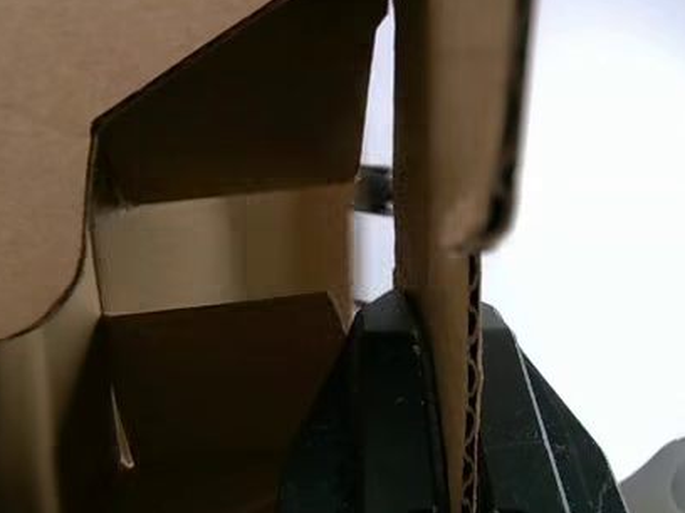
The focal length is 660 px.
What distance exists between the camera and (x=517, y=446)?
65mm

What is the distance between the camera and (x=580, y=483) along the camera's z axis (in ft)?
0.206

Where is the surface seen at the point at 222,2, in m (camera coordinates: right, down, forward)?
(-0.010, -0.022, 0.058)

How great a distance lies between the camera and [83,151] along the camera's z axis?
55 millimetres

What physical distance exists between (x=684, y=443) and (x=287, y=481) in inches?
12.62

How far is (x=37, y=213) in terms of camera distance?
54 mm

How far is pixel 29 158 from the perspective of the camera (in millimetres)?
55

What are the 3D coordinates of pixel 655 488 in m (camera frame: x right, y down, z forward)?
(0.148, 0.110, 0.310)

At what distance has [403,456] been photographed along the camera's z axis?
2.47 inches

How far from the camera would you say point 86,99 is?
0.183 feet

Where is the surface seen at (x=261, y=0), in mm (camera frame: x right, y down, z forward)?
(-7, -22, 57)

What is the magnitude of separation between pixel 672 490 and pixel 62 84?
0.328 m

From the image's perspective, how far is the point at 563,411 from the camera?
70mm

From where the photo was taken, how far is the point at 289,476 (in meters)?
0.064
